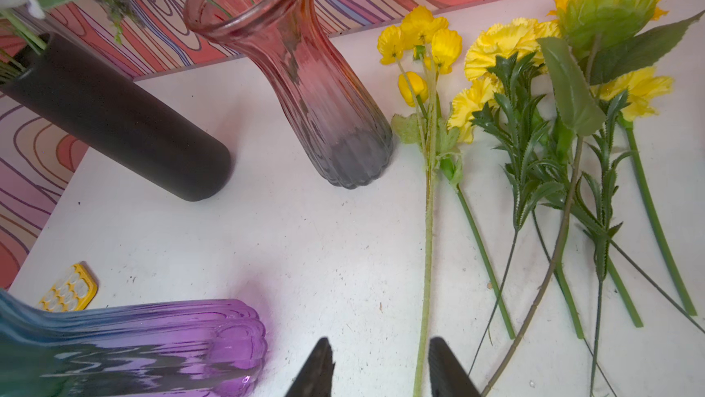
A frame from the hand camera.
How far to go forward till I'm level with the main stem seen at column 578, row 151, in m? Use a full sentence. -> The remaining forward travel before the fingers are even with the main stem seen at column 578, row 151 is 0.175 m.
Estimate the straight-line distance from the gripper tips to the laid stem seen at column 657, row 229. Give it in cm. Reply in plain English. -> Straight-line range from the fingertips to the laid stem seen at column 657, row 229: 28.3 cm.
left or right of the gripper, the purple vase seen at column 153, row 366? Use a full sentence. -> With the gripper as reference, the purple vase seen at column 153, row 366 sits to the left.
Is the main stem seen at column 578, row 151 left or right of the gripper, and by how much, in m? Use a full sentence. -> The arm's lateral step to align the jaws with the main stem seen at column 578, row 151 is 0.177 m to the right.
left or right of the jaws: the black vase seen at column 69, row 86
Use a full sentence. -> Relative to the end effector, the black vase seen at column 69, row 86 falls on the left.
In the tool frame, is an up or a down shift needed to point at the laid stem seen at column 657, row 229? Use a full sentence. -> In the gripper's own frame, the vertical direction toward the laid stem seen at column 657, row 229 is down.
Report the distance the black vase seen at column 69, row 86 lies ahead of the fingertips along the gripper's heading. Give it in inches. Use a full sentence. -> The along-axis distance from the fingertips to the black vase seen at column 69, row 86 works out to 8.7 in.
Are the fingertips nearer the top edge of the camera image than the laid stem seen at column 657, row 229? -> No.
